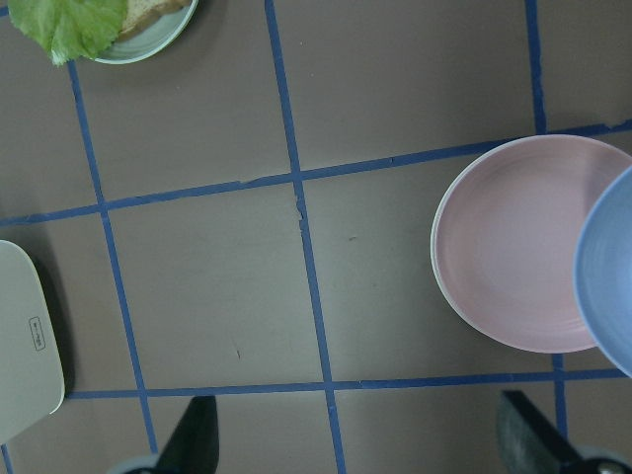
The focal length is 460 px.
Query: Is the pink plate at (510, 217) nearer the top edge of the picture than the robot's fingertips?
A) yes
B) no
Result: A)
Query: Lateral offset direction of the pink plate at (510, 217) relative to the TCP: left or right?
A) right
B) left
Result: A)
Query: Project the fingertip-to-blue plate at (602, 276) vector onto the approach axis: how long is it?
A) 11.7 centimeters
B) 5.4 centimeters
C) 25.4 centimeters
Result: C)
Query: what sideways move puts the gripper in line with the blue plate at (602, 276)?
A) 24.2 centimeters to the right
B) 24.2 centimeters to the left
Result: A)
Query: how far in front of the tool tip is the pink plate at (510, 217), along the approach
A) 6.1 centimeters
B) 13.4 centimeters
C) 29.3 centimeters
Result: C)
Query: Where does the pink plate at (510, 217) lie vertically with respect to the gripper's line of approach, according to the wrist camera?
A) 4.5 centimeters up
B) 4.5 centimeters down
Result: A)
